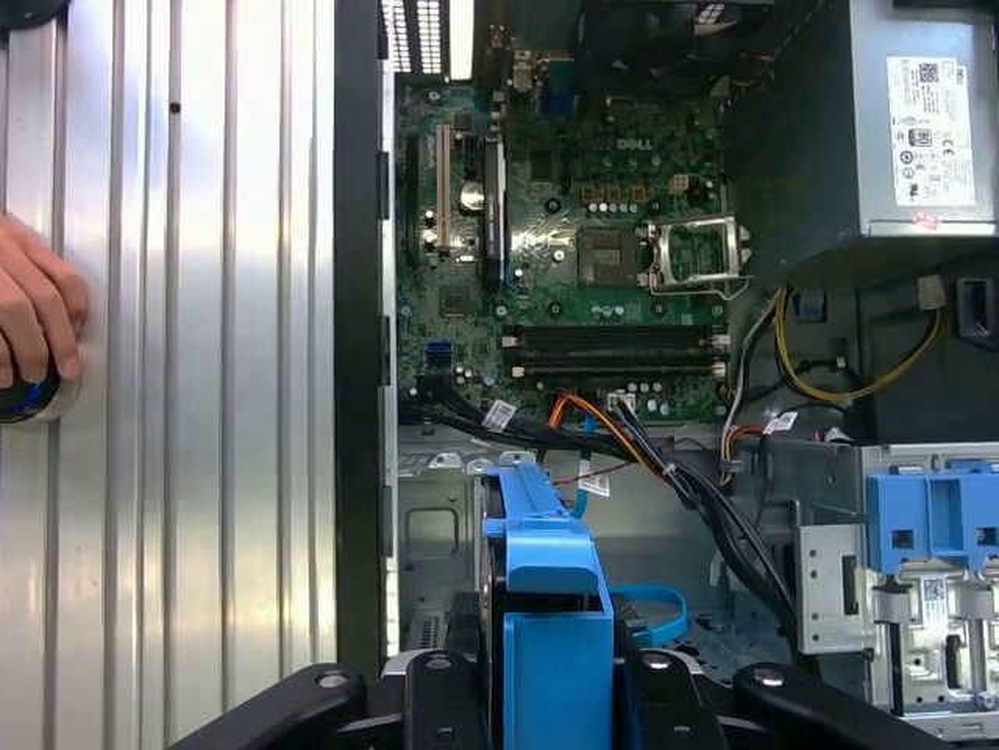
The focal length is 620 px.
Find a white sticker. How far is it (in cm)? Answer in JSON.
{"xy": [927, 86], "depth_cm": 31.5}
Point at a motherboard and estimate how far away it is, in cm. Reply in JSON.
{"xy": [536, 194], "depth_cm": 44.5}
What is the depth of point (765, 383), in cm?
45.7
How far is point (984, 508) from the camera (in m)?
0.29
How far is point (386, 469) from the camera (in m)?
0.28
